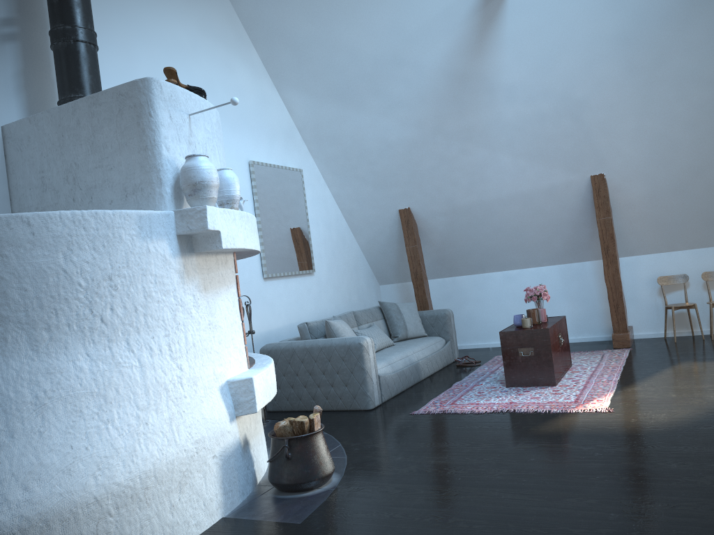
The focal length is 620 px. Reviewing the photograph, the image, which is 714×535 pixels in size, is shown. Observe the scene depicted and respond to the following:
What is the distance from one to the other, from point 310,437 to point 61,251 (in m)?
1.62

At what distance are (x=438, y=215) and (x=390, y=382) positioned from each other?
2.62 m

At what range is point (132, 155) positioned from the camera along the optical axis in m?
3.27

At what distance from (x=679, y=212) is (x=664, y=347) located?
144 cm

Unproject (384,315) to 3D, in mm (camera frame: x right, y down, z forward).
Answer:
(312, 550, 7015)

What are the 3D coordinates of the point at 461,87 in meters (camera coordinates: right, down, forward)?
(1.06, -1.82, 6.23)

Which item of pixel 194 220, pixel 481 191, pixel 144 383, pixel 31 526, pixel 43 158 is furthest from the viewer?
pixel 481 191

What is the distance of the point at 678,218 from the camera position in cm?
661

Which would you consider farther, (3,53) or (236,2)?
(236,2)

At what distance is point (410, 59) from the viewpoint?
6173 mm

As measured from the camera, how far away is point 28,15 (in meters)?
4.19

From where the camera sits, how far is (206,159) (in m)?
3.27

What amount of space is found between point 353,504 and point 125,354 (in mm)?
1337

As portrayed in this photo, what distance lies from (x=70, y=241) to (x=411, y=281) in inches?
235

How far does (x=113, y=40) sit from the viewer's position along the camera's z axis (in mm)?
4828

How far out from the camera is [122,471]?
2.60m

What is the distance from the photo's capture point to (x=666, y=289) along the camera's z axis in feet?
22.8

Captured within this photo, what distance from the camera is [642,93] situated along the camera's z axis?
579cm

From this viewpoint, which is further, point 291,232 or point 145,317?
point 291,232

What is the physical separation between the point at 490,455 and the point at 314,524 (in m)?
1.20

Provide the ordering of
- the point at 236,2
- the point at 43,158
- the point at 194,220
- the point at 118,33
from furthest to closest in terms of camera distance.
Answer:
the point at 236,2 > the point at 118,33 > the point at 43,158 > the point at 194,220

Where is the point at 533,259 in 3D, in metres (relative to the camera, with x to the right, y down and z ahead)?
(2.15, -0.10, 7.53)

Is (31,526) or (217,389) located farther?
(217,389)
